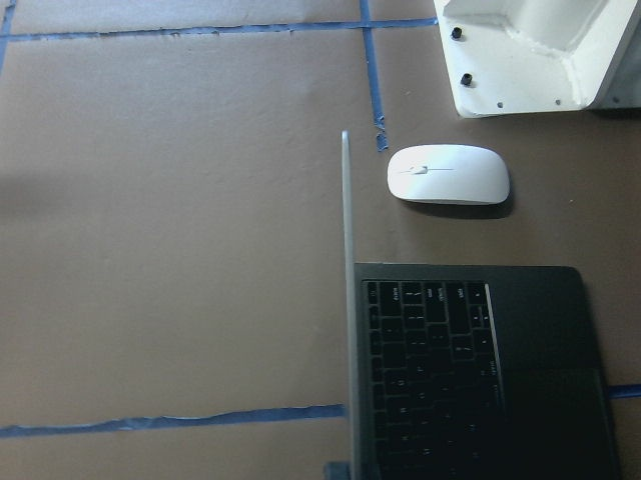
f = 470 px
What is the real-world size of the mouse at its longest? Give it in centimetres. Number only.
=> 11.1
